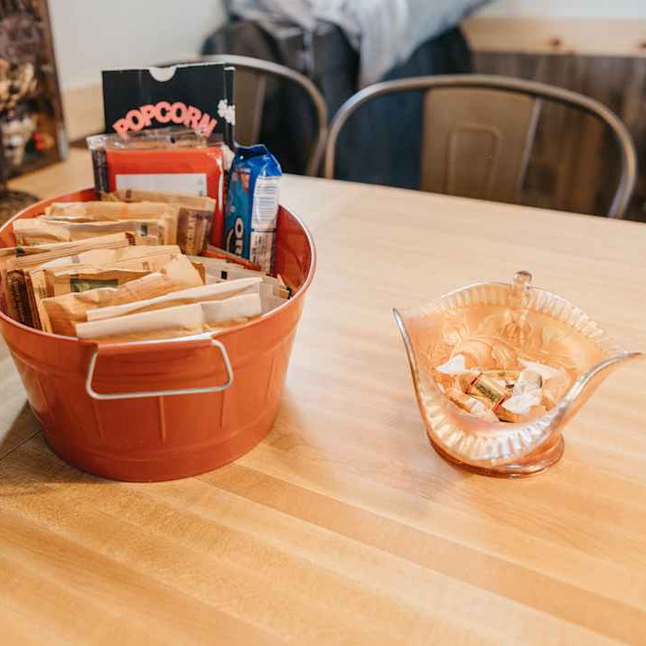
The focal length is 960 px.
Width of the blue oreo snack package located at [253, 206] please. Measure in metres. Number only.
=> 0.043
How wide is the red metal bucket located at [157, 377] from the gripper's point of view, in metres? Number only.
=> 0.215
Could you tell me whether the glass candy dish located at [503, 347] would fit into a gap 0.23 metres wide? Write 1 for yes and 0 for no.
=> 1
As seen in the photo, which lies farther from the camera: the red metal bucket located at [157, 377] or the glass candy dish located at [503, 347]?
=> glass candy dish
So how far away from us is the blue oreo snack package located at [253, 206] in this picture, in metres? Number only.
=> 0.798
